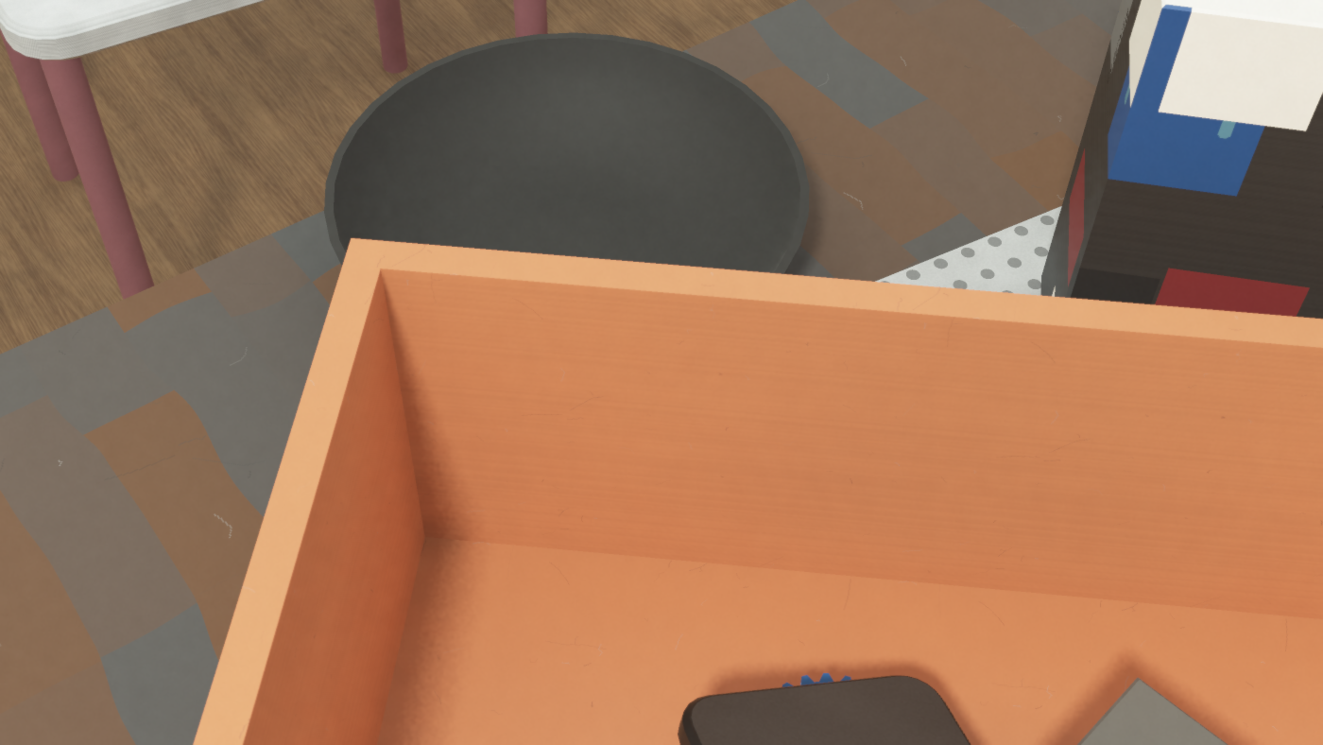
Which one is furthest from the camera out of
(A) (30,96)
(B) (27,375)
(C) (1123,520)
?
(A) (30,96)

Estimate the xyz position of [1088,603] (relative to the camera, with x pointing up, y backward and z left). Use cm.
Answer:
(-6.8, -47.3, -12.6)

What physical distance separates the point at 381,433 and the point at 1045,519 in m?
0.185

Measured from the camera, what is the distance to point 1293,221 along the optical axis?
448mm

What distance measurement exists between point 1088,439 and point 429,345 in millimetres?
174

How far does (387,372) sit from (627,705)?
0.384ft

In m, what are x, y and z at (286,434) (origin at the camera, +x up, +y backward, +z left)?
(-0.020, -0.513, 0.120)

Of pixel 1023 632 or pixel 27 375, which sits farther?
pixel 27 375

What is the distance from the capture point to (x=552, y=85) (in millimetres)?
588

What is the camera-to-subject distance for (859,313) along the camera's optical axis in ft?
1.280

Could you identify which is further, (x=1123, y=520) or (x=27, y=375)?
(x=27, y=375)

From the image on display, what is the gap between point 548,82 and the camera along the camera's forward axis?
1.928 ft

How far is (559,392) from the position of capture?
42.5 centimetres

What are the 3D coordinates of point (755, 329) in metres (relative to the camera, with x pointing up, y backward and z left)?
(0.011, -0.398, -0.023)

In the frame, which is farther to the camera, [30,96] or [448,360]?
[30,96]

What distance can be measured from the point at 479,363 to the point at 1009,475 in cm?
14.6

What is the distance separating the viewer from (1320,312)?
47.2cm

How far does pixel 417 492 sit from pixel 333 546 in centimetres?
9.6

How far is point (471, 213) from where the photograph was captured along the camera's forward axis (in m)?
0.572

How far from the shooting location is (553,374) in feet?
1.376

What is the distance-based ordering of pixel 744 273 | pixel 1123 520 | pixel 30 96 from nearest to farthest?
pixel 744 273 < pixel 1123 520 < pixel 30 96

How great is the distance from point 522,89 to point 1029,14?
0.221 meters

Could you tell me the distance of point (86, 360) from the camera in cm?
53.1
